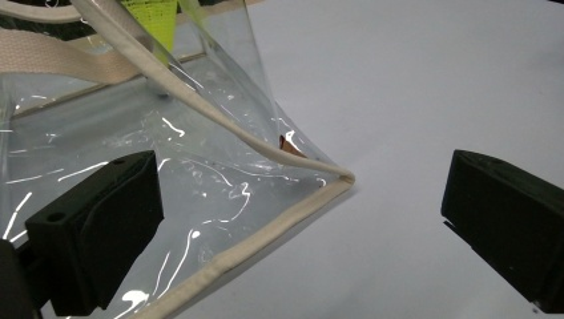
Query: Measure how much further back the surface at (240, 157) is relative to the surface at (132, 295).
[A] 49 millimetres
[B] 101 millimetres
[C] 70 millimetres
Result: [C]
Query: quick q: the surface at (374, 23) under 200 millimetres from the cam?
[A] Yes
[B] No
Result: [B]
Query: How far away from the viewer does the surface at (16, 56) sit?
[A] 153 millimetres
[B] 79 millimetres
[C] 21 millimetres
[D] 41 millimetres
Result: [A]
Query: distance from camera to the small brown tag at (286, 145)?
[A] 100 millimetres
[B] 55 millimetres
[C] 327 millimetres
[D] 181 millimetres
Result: [D]
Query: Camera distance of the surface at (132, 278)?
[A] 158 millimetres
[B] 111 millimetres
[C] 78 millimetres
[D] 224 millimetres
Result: [A]
